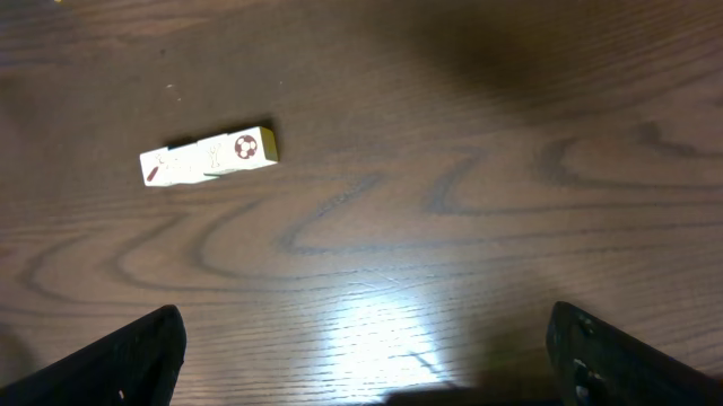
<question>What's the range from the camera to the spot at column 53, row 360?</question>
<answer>39.0 cm</answer>
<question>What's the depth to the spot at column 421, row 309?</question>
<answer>31.4 cm</answer>
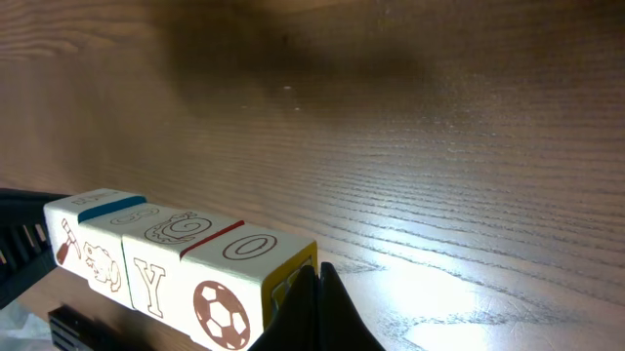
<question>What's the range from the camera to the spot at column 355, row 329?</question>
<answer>6.0 cm</answer>
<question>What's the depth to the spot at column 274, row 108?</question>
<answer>24.1 cm</answer>
